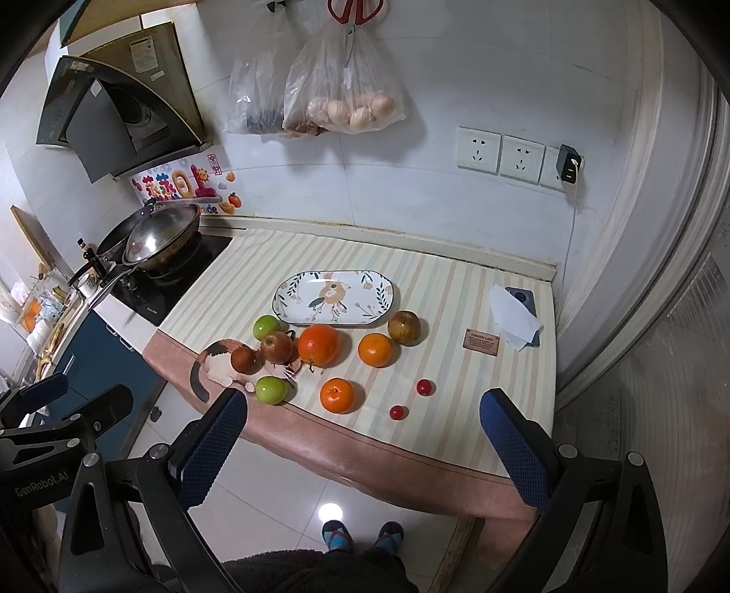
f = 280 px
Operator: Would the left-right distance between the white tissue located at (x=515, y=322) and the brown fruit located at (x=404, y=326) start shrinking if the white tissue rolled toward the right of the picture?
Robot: No.
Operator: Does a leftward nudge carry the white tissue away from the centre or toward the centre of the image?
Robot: Toward the centre.
